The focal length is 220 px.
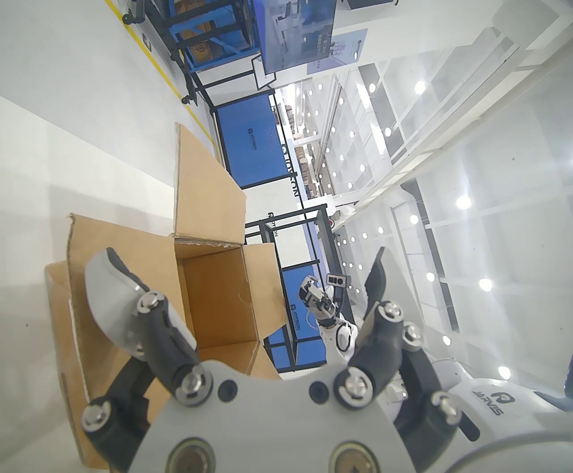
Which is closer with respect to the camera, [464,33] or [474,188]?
[464,33]

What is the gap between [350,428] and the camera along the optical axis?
52 millimetres

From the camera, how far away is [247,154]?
3.316 meters

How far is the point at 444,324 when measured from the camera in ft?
14.311

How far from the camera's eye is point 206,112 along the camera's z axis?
10.335ft

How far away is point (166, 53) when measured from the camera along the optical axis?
2127 millimetres

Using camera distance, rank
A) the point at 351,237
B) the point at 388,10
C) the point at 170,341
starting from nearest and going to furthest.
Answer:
the point at 170,341 → the point at 388,10 → the point at 351,237

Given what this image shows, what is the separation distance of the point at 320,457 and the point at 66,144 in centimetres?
41.3

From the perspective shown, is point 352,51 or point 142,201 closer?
point 142,201

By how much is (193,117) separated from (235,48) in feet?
3.140

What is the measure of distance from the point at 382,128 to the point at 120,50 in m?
4.924

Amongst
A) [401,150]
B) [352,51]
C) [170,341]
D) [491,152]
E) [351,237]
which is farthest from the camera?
[351,237]

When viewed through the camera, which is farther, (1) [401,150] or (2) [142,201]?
(1) [401,150]

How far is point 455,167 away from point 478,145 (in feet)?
1.656

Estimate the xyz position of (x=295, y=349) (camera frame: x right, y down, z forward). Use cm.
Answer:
(12.2, 62.0, 121.2)

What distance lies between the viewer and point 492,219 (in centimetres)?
348.7

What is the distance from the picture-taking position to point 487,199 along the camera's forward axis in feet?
11.510

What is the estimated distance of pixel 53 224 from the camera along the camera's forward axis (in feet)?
0.765

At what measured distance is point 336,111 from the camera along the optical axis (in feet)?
16.774

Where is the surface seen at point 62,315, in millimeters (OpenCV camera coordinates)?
(-206, 74, 196)

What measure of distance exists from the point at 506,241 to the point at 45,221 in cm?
521.1

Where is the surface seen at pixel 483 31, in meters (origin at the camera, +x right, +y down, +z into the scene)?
(3.213, -3.197, 2.773)

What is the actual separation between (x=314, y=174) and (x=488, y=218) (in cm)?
360.8
